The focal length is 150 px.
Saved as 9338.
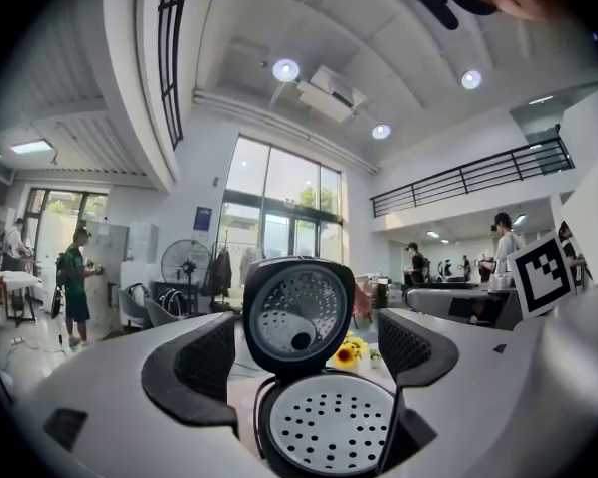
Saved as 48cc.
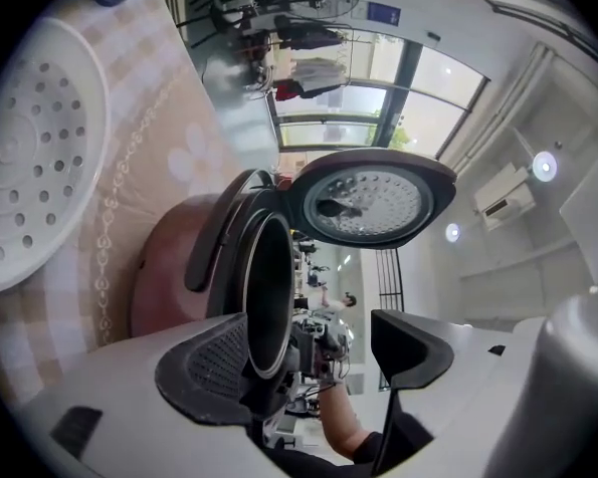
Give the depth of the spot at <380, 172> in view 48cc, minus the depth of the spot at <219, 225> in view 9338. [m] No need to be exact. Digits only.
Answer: -2.8
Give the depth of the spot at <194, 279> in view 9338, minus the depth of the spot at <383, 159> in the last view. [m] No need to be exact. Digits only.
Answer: 2.3
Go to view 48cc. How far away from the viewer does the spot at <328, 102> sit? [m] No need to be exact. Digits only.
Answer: 2.3
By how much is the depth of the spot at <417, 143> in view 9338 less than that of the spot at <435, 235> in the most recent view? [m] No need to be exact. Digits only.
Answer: 0.7
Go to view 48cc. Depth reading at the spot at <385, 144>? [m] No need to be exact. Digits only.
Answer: 3.0
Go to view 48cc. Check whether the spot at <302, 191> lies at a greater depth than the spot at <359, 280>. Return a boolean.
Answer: false
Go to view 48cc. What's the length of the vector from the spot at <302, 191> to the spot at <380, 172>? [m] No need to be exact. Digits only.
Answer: 0.1
